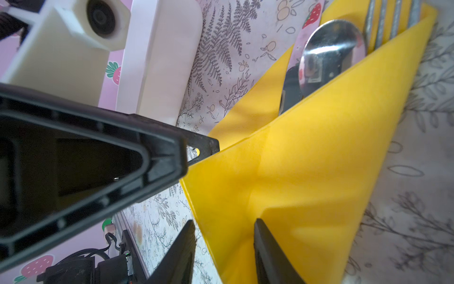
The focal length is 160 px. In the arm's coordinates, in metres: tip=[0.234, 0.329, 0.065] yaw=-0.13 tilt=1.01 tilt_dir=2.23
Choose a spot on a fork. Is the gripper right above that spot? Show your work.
Fork: at (368, 27)
Going straight down, the gripper lands at: (222, 229)
Gap right in the image ≈ 0.074 m
Gap up in the image ≈ 0.106 m
Image right, in the arm's axes = (cos(yaw), sin(yaw)) = (cos(-0.13), sin(-0.13)) = (0.992, -0.130)
Image up, in the arm's axes = (-sin(yaw), cos(yaw)) = (0.130, 0.992)
Move = gap right · image right + gap up · image up = 0.074 · (0.992, -0.130) + 0.106 · (0.130, 0.992) = (0.087, 0.096) m
Goal = tip + move = (0.234, 0.329) + (0.087, 0.096) = (0.321, 0.425) m
Length of the move = √(0.087² + 0.096²) = 0.130 m
Lined up (within 0.02 m)? 0.130 ≥ 0.02, so no
